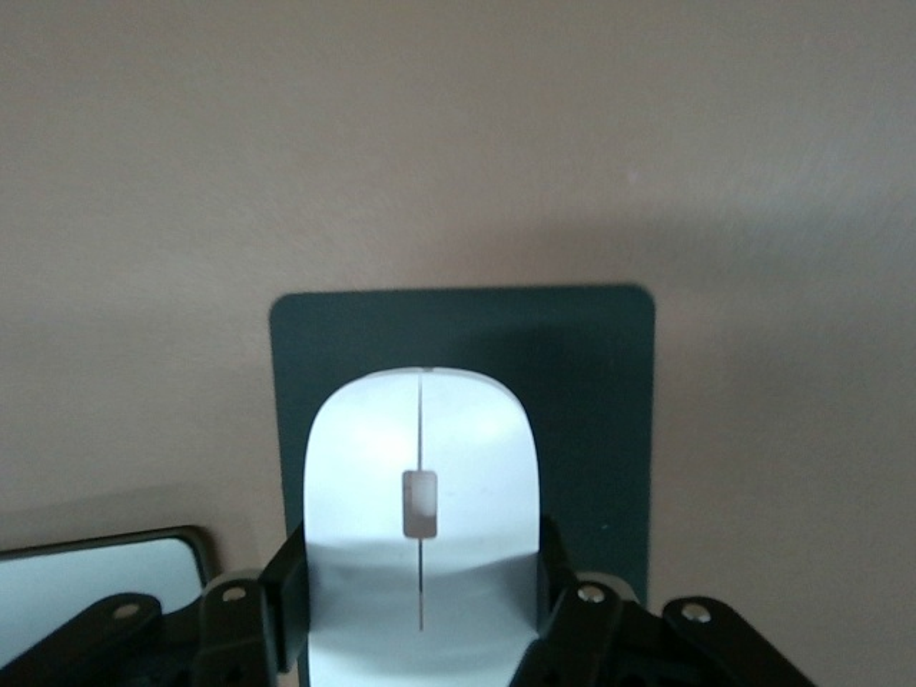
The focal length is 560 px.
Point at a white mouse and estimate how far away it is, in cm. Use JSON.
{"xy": [421, 511], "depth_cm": 13.2}
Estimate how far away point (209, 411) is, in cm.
24.7
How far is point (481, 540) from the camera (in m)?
0.133
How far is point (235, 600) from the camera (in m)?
0.111
